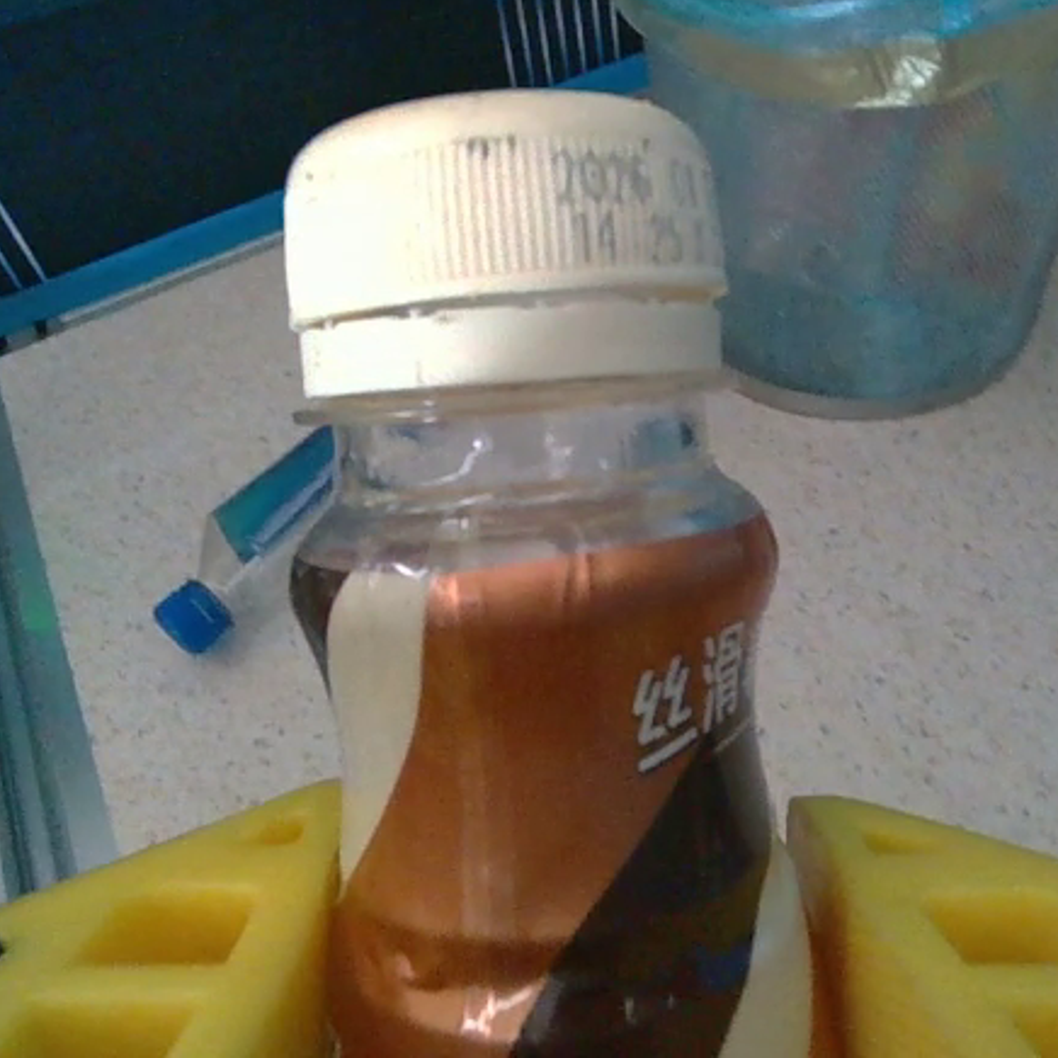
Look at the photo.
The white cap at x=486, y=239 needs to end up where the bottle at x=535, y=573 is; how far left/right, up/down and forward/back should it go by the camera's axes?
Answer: Right by 0.3 cm, down by 2.0 cm, back by 0.1 cm
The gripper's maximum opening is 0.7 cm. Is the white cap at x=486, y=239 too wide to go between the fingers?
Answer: Yes
